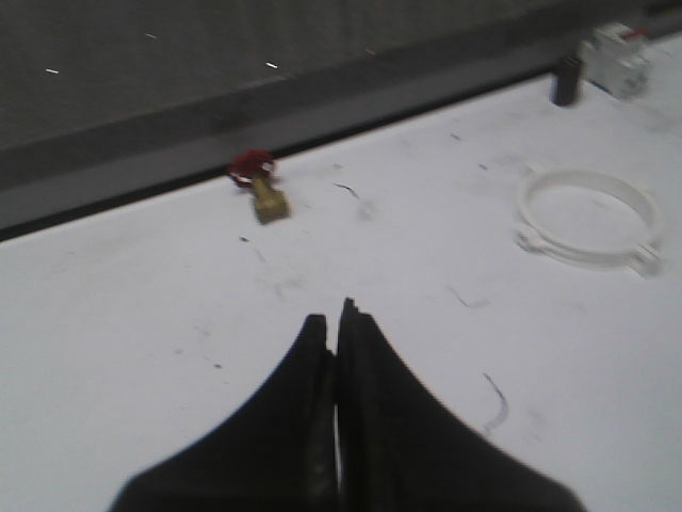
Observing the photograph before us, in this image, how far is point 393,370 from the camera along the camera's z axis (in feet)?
0.31

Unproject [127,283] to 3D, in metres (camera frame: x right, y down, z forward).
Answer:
(-0.198, 0.047, 0.486)

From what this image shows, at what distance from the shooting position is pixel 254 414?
0.08m

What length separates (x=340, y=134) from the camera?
2.091 ft

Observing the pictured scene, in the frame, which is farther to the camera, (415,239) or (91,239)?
(91,239)

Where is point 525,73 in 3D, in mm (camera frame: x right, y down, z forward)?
(244, -211, 697)

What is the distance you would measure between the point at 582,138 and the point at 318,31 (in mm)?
335

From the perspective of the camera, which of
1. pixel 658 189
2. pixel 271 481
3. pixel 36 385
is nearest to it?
pixel 271 481

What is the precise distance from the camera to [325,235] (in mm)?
513

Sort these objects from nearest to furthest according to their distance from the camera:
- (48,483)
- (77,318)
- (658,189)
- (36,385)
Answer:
(48,483), (36,385), (77,318), (658,189)

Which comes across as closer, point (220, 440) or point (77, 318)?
point (220, 440)

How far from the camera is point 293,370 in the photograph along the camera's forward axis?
0.312 feet

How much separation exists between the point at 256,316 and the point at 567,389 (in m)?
0.25

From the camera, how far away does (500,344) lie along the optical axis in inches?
15.96

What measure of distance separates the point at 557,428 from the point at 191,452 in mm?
345

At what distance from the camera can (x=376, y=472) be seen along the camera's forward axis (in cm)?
6.7

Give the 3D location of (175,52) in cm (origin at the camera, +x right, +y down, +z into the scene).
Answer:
(-18.1, -19.5, 57.2)

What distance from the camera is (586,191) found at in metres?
0.53

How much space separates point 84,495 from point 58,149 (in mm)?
321

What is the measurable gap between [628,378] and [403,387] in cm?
35.6

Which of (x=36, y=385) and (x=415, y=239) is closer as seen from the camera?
(x=36, y=385)

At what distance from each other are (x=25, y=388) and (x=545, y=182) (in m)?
0.51

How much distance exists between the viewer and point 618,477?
326mm
